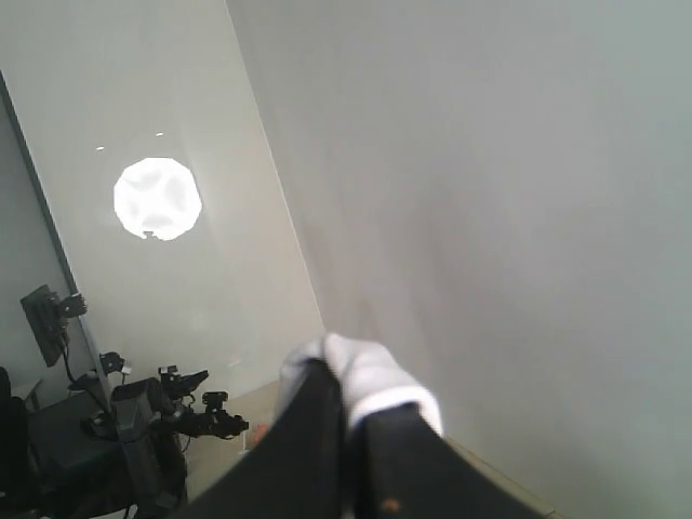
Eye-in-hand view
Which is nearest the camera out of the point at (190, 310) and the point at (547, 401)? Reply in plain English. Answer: Pretty sure it's the point at (547, 401).
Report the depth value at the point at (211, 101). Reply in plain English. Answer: About 221 cm.
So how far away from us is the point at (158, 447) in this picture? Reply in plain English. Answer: 133 cm.
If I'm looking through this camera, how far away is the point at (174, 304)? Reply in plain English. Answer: It's about 226 cm away.
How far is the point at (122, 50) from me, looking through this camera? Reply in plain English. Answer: I'd estimate 209 cm.
